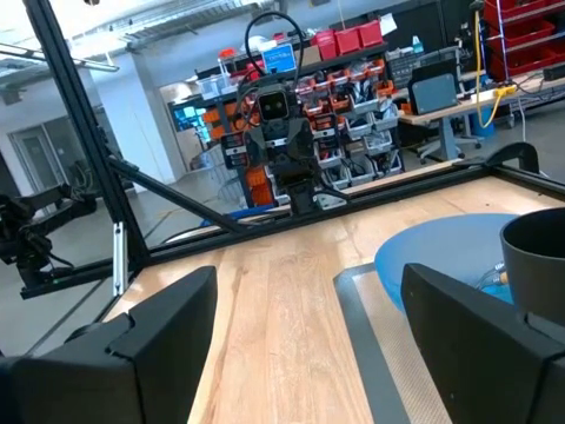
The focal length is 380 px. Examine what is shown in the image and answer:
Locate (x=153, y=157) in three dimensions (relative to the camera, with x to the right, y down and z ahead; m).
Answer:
(-1.902, -0.806, 5.537)

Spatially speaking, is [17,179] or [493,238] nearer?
[493,238]

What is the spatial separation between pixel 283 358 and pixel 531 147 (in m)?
0.64

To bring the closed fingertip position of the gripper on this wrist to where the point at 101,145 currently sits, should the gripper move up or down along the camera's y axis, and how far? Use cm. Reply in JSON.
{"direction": "up", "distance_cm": 14.7}

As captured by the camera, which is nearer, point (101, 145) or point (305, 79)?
point (101, 145)

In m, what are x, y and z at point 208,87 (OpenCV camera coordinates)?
(-0.563, -0.946, 2.879)

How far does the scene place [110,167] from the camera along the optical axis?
726 mm

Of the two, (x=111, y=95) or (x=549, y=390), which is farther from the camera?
(x=111, y=95)

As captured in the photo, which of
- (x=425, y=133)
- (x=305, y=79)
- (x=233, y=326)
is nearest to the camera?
(x=233, y=326)

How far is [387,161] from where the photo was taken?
2404 mm

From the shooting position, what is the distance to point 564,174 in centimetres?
289.3

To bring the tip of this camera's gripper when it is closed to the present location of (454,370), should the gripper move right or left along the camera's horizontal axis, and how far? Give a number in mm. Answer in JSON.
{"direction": "right", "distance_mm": 30}

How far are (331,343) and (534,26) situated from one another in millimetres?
5773

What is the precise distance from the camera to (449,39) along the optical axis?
477.6 centimetres

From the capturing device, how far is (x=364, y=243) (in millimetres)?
608

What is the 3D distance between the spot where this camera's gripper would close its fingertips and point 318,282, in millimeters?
430

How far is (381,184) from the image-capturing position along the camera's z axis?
83.8 centimetres

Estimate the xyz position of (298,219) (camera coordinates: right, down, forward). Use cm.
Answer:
(3.1, 1.5, 76.7)

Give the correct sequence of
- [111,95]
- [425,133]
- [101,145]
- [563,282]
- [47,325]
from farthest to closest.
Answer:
[111,95] → [425,133] → [47,325] → [101,145] → [563,282]

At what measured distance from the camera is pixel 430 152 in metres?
4.38

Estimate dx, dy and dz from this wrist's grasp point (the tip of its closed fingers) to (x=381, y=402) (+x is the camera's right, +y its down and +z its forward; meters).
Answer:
(0.073, 0.135, 0.197)

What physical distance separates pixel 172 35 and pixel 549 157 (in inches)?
187.15

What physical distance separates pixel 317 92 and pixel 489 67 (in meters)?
3.61

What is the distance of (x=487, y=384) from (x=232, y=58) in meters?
4.66

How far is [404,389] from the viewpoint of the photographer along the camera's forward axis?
312 mm

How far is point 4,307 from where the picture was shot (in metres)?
3.25

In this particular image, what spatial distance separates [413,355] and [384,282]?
70 millimetres
